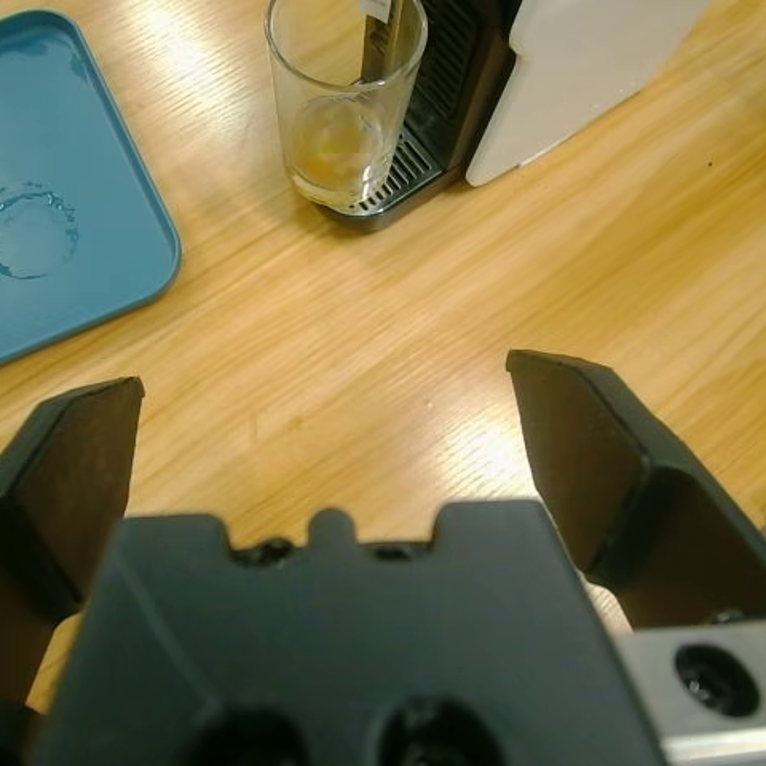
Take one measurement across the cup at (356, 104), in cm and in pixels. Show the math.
Real size ≈ 6.1 cm
Edge pixels: (276, 104), (407, 104)
Apparent size = 407 - 276 = 131 px
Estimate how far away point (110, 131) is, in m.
0.311
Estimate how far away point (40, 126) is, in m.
0.310
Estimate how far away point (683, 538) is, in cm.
7.1
